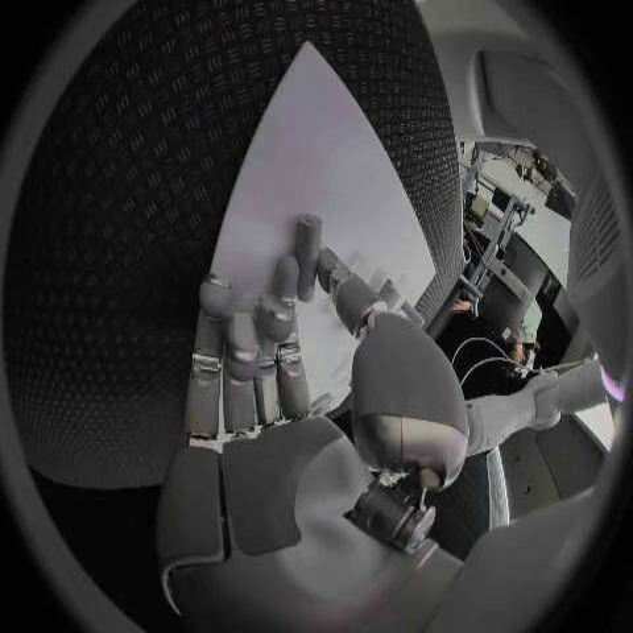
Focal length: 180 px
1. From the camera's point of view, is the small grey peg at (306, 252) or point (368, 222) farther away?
point (368, 222)
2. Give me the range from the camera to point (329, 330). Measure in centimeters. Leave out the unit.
20.0
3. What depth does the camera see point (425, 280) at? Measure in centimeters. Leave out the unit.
30.2
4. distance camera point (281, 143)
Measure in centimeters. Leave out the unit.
7.2
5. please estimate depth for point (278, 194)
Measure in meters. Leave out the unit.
0.088
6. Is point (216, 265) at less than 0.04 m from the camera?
No
